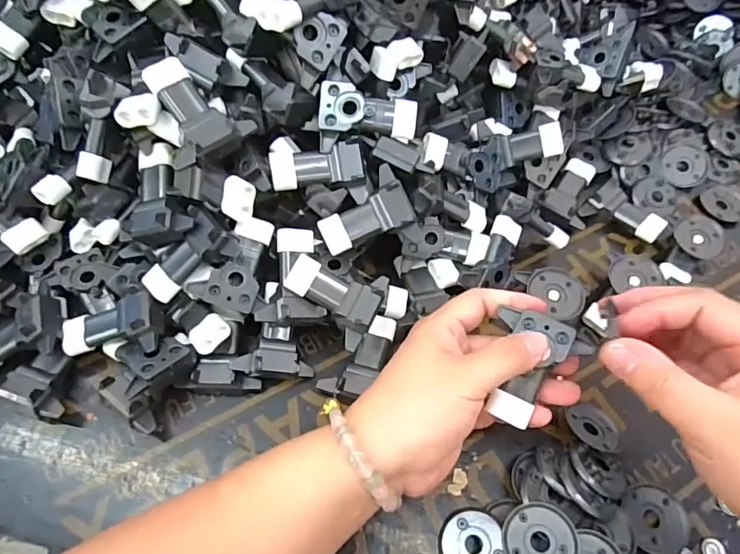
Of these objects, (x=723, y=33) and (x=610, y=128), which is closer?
(x=610, y=128)

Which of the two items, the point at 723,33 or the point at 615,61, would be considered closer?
the point at 615,61

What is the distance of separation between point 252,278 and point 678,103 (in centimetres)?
46.1

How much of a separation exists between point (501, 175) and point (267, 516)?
326 millimetres

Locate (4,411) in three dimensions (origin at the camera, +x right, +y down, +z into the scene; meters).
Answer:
(-0.242, 0.089, 0.327)

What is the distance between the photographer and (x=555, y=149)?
0.403m

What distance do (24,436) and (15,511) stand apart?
0.147 feet

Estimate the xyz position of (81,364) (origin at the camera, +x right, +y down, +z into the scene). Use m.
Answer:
(-0.205, 0.062, 0.352)

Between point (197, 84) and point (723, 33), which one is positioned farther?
point (723, 33)

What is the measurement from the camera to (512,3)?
457mm

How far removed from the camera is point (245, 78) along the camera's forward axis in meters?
0.337

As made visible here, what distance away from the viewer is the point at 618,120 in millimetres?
460

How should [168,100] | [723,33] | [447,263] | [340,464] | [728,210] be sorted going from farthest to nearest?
[723,33] > [728,210] > [447,263] > [168,100] > [340,464]

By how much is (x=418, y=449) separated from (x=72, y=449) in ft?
0.767

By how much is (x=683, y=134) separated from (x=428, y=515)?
16.78 inches

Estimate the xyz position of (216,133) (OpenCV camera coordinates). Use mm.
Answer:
(-96, -89, 310)

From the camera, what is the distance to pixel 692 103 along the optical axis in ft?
1.688

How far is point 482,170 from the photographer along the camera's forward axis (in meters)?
0.389

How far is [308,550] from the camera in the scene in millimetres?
245

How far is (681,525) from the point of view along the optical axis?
31.3 centimetres

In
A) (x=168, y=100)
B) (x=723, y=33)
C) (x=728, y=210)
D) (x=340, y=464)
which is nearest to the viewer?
(x=340, y=464)

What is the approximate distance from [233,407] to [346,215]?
0.156m

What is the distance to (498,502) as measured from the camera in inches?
12.54
